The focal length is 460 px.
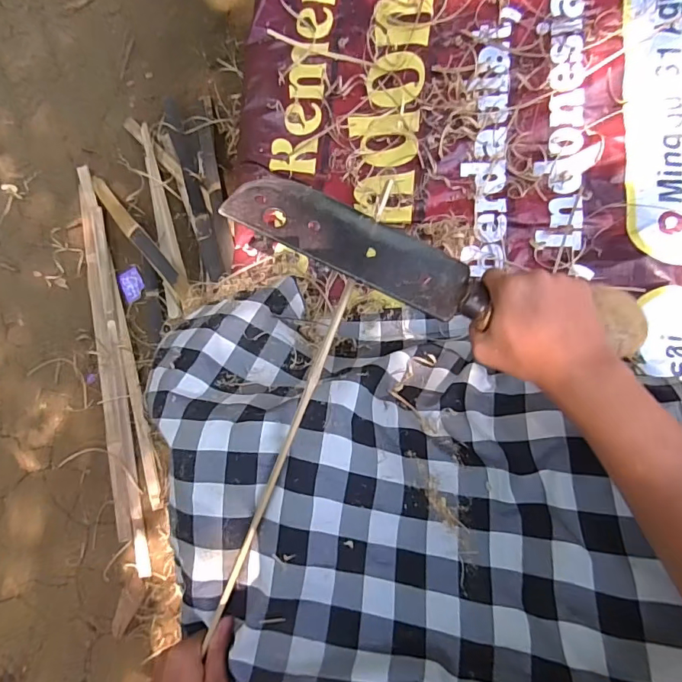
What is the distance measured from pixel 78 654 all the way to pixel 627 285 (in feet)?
4.381

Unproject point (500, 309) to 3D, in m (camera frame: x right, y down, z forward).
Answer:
(0.126, -0.025, 0.364)

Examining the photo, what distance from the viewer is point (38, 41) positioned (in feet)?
4.114

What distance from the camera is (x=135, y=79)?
3.922ft

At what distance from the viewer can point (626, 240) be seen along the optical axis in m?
0.564

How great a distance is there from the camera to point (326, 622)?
1.354 ft

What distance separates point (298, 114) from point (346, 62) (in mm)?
99

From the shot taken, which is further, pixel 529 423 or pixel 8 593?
pixel 8 593

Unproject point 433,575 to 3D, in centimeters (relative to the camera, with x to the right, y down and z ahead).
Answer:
(8.7, 21.9, 42.9)

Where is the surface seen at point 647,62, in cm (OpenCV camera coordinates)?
(39.7, -36.0, 59.5)

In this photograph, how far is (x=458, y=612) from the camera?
0.411 meters

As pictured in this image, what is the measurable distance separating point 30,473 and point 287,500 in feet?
3.423

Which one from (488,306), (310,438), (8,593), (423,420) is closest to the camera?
(488,306)

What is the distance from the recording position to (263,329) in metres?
0.539

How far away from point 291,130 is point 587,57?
0.411 meters

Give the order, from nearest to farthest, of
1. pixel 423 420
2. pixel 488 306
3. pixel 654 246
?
pixel 488 306 < pixel 423 420 < pixel 654 246

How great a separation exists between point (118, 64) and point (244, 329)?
1083mm

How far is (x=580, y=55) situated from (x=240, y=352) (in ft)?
1.939

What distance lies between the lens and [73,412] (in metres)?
1.138

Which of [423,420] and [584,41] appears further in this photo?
[584,41]

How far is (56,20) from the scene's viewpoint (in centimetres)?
126.0

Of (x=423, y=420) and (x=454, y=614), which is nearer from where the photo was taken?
(x=454, y=614)

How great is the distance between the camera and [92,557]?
1.093 metres
